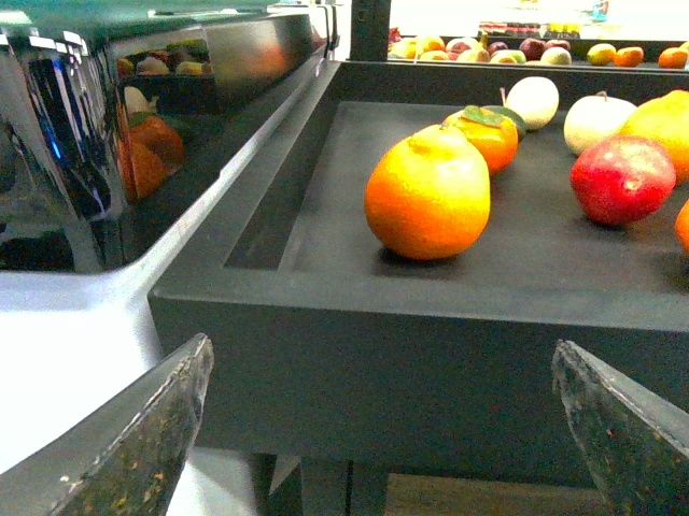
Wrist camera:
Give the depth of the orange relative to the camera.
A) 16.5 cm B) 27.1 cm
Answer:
B)
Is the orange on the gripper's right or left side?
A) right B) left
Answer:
A)
